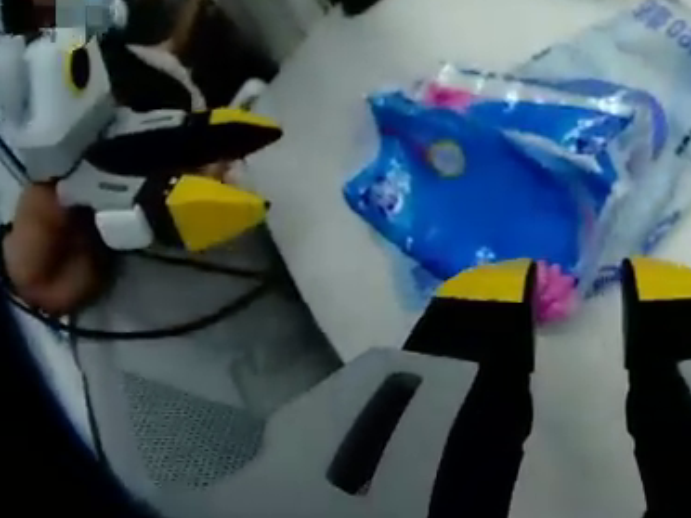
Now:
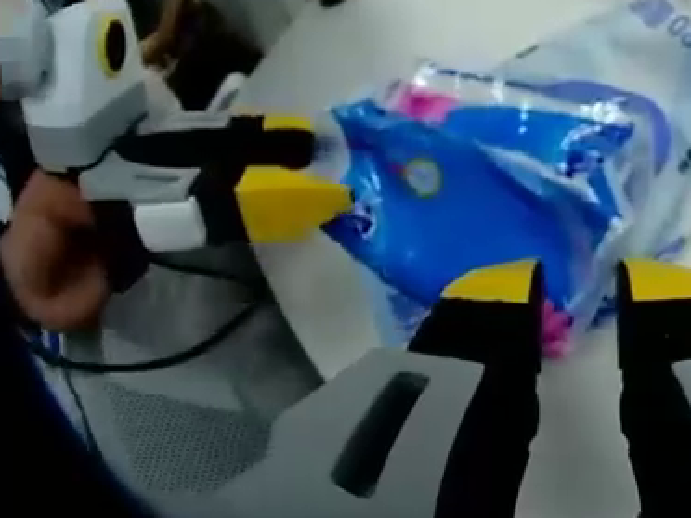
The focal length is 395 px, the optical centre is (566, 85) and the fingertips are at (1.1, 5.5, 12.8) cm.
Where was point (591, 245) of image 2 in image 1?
[596, 214]
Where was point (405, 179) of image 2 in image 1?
[431, 161]
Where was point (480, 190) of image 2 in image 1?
[498, 169]
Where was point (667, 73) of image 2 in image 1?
[665, 70]
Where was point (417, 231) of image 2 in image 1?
[440, 207]
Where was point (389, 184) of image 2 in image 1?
[415, 166]
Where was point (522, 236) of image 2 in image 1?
[536, 208]
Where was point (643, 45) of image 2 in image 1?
[644, 47]
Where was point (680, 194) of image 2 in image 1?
[676, 174]
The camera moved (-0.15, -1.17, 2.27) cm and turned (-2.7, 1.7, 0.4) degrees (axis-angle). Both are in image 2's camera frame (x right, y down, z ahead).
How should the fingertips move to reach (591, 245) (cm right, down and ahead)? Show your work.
Same point in image 1: (596, 214)
Lens distortion: small
With the camera's turn undone = (596, 214) rotated by (2.7, -1.7, -0.4) degrees = (585, 193)
Parallax in y = 193 - 245 = -52 px
Pixels from centre = 193 - 85 = 108 px
Depth = (focal length * move down - pixels from centre * move ahead) / parallax = (395 * (-1.17) - 108 * 2.27) / (-52) = (-462.15 - 245.16) / (-52) = -707.31 / (-52) = 13.6 cm
Right of the camera: about 0.9 cm
Down from the camera: about 5.9 cm
From the fingertips = (right, down, depth) - fingertips = (0.9, 5.9, 13.6) - (1.1, 5.5, 12.8) = (-0.2, 0.4, 0.8) cm
Between the fingers? maybe
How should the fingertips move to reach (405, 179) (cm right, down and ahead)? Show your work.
Same point in image 1: (431, 161)
Lens distortion: too large to triangulate
Estimated depth: about 14.7 cm
Right of the camera: about -6.5 cm
Down from the camera: about 3.8 cm
From the fingertips = (right, down, depth) - fingertips = (-6.5, 3.8, 14.7) - (1.1, 5.5, 12.8) = (-7.6, -1.7, 1.9) cm
Between the fingers? no
